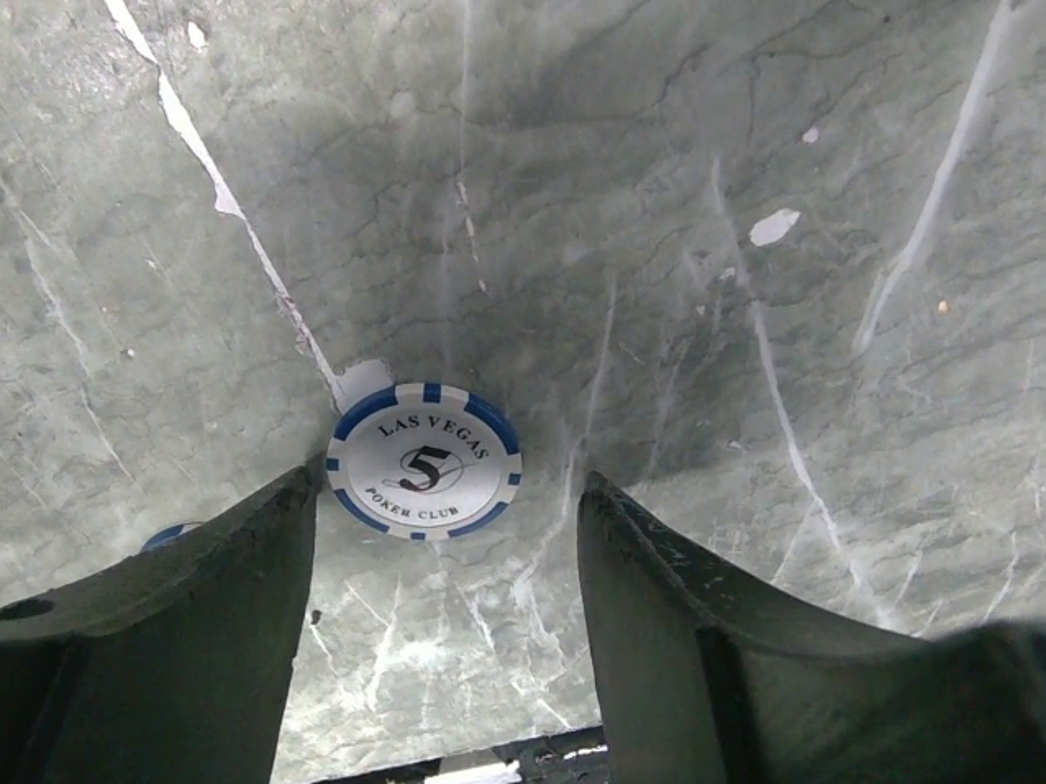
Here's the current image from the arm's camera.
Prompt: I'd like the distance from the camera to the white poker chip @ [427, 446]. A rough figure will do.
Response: 14cm

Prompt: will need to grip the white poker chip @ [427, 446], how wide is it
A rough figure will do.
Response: 4cm

